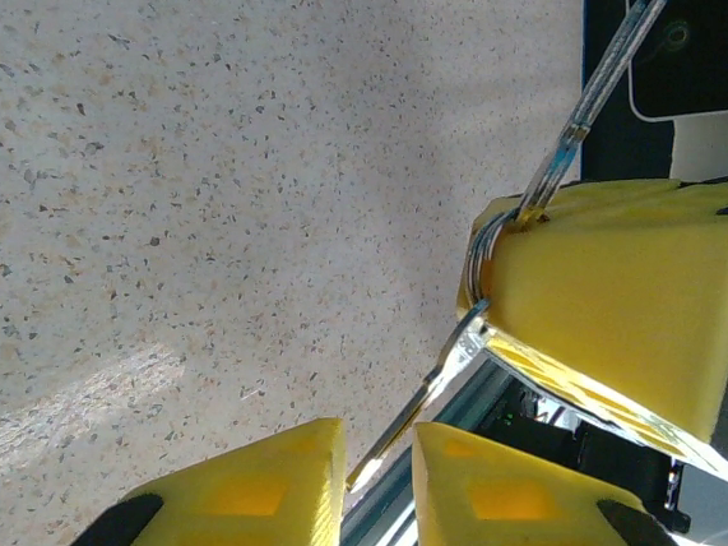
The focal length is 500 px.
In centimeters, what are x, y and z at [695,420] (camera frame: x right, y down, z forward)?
(4.8, 2.1, 7.1)

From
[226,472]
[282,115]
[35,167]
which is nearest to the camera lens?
[226,472]

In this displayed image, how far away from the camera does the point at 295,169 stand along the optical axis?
0.225m

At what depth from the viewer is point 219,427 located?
0.687 ft

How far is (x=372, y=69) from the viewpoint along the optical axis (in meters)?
0.260

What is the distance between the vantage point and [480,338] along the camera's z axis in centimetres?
8.2

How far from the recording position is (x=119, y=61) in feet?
0.520

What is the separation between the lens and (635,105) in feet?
0.457

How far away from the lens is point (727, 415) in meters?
0.074

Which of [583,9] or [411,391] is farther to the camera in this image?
[583,9]

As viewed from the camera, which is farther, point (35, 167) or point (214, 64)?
point (214, 64)

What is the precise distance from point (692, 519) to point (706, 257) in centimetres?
35.9

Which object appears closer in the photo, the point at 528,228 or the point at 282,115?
the point at 528,228

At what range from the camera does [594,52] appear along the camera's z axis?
0.575 meters

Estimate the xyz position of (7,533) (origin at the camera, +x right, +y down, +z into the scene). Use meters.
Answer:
(-0.108, 0.079, 0.151)

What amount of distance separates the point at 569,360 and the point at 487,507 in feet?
0.081

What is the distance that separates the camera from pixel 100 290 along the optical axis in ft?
0.536

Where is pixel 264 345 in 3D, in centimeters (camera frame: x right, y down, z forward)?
(-4.5, 3.2, 22.4)

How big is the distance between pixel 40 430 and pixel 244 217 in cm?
10.2

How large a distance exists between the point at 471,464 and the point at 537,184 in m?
0.045

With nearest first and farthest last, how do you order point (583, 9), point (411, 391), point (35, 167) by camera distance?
1. point (35, 167)
2. point (411, 391)
3. point (583, 9)

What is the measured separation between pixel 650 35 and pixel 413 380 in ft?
0.820

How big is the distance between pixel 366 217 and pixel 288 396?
10.2 centimetres
